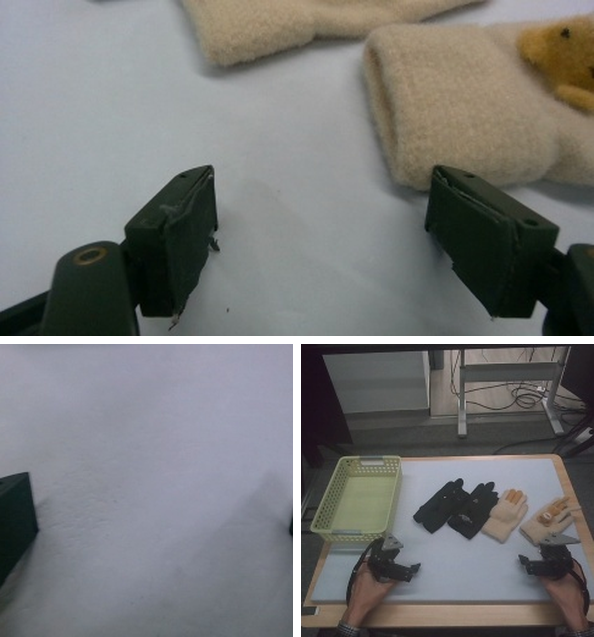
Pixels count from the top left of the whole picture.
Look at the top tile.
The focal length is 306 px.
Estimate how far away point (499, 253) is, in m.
0.06
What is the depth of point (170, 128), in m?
0.12
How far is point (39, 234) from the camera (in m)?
0.10
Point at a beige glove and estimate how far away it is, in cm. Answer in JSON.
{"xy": [463, 119], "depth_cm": 9.9}
